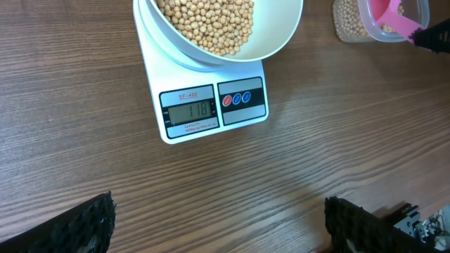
vertical offset, wrist-cam image, gripper line to the container @ 356,27
Measure in centimetres. Reply in plain English.
Should be 5.6 centimeters up.
The scale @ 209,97 left of the gripper? Return a boolean.
True
How far forward along the gripper's pointing direction does the display sit relative to the gripper's fingertips? Measure in centimetres. Reply in plain English.
Approximately 18.3 centimeters.
gripper to the container @ 356,27: go left or go right? Reply in plain English.
Right, no doubt.
How much do I need to move up or down, in my own frame, to center the gripper on the white bowl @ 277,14? Measure in centimetres. Reply in plain English.
It's 7.4 centimeters up.
Say how far the tool tip is from the pink scoop. Measure in centimetres. Reply in plain English.
Around 37.9 centimeters to the pink scoop.
Does the TCP fall short of the container @ 356,27 after 75 centimeters along its heading? Return a boolean.
False
Forward distance along the approach axis, fingertips to the scale? Measure in centimetres. Reply in plain English.
It's 19.9 centimeters.
